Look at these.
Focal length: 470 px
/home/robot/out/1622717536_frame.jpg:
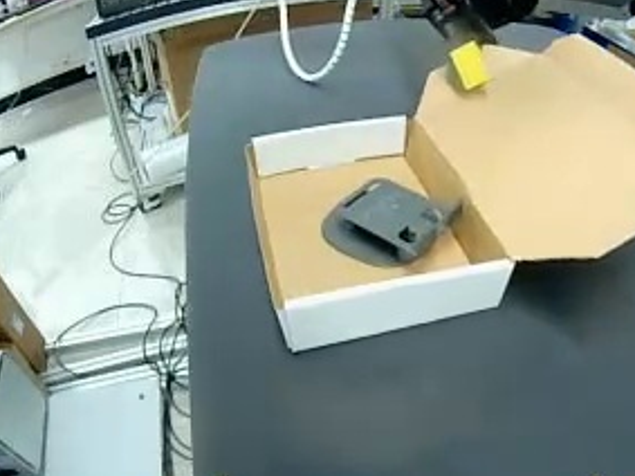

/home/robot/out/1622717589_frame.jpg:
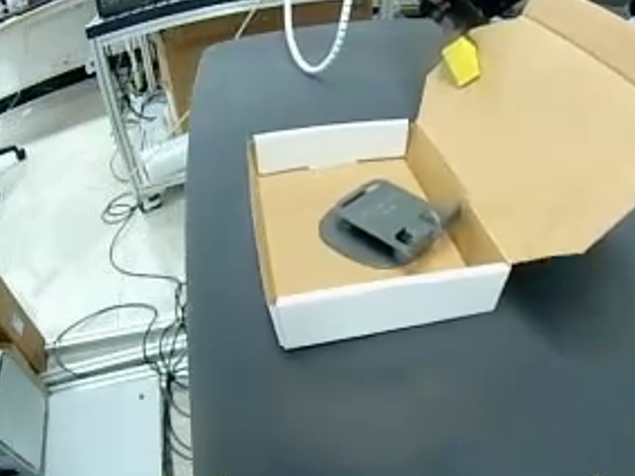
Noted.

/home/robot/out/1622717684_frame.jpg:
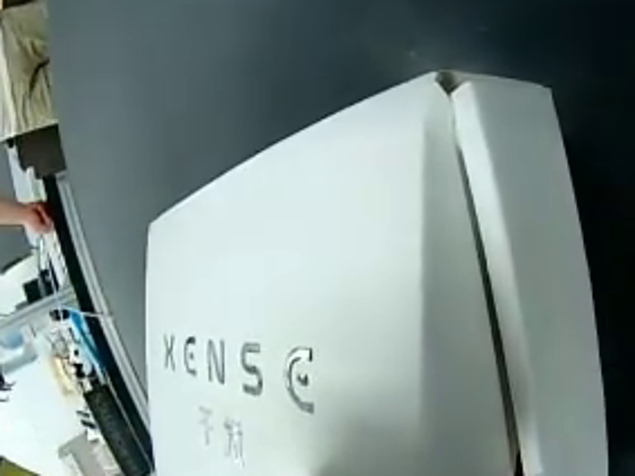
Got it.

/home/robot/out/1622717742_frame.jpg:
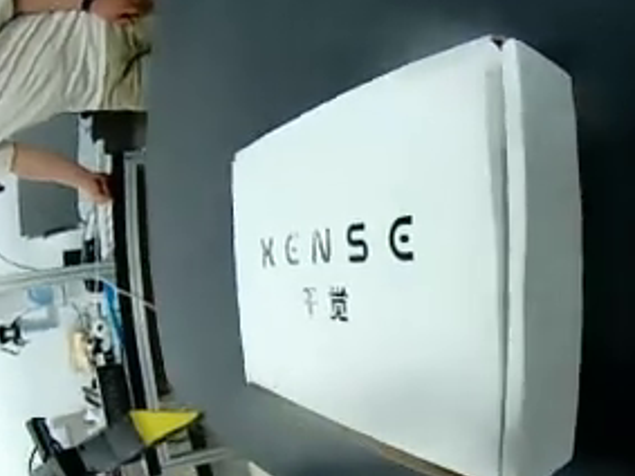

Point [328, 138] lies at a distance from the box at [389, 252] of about 5.5 centimeters.
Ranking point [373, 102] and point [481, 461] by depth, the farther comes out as point [373, 102].
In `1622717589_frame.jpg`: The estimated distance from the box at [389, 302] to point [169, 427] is 92.0 centimeters.
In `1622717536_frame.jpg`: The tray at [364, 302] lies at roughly 26.6 centimeters from the camera.
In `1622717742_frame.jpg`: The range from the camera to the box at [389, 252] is 14.7 centimeters.
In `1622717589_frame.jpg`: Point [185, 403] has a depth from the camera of 104.8 centimeters.
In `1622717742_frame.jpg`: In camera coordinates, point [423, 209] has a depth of 13.4 centimeters.
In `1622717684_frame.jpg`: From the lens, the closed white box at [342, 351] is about 10.0 centimeters away.
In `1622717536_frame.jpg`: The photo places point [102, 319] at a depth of 133.5 centimeters.
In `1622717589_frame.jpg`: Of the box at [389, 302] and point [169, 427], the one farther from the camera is point [169, 427].
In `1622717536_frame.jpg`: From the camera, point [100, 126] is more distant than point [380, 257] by 204.3 centimeters.
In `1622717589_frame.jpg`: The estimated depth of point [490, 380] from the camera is 25.1 centimeters.
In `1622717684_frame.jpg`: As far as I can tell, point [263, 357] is 12.7 centimeters from the camera.
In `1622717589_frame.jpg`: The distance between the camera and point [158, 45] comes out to 146.9 centimeters.
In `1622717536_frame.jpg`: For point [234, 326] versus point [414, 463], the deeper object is point [234, 326].
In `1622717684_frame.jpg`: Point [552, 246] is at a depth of 9.2 centimeters.
